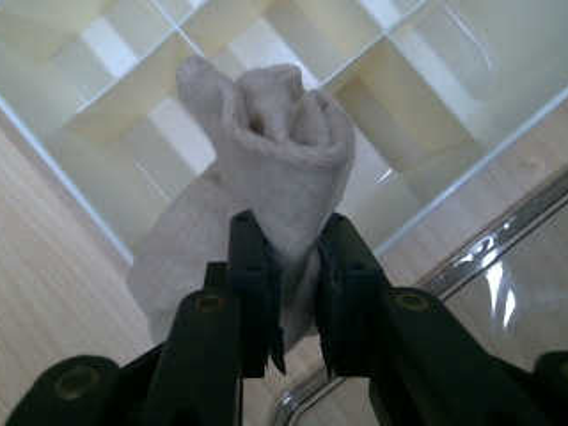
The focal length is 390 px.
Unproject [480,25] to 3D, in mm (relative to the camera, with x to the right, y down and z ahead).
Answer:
(101, -97, 206)

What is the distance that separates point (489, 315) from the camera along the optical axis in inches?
8.38

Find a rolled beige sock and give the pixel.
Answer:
(272, 146)

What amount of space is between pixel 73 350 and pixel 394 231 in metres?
0.179

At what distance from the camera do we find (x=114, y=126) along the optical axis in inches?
7.35

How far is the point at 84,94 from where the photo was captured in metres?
0.199

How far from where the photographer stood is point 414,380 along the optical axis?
55mm

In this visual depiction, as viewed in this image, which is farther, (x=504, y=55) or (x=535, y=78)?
(x=504, y=55)

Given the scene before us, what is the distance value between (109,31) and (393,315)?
0.208 meters

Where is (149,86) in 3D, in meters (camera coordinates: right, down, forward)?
(-0.064, -0.060, 0.178)

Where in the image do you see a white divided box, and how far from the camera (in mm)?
[118, 125], 188 mm

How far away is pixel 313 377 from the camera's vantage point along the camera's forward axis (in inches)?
8.19

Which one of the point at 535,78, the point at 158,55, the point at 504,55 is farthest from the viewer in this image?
the point at 504,55

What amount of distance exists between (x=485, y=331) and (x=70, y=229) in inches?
9.03

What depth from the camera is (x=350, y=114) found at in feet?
0.677

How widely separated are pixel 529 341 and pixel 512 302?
23mm

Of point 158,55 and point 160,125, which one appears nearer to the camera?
point 158,55

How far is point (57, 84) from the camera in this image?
0.196 m

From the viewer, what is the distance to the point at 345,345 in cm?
7.5
